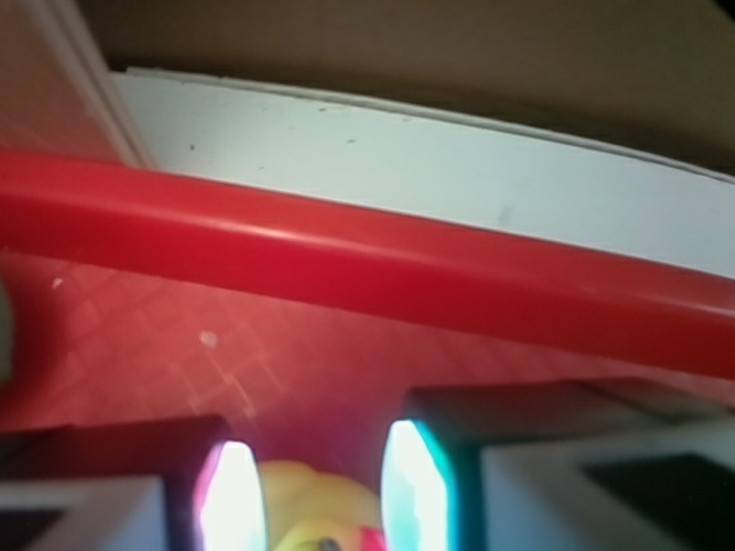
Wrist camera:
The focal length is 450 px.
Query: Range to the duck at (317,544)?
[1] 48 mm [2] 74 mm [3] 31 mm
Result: [2] 74 mm
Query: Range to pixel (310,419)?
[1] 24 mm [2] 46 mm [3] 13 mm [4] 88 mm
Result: [4] 88 mm
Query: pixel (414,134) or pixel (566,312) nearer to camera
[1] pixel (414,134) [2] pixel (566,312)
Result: [2] pixel (566,312)
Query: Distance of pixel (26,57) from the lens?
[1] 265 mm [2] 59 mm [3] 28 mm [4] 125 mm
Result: [2] 59 mm
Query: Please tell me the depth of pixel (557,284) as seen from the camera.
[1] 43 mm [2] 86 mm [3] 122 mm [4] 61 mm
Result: [2] 86 mm
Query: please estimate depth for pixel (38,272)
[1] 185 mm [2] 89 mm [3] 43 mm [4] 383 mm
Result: [2] 89 mm
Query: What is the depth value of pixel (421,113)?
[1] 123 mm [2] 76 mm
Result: [1] 123 mm
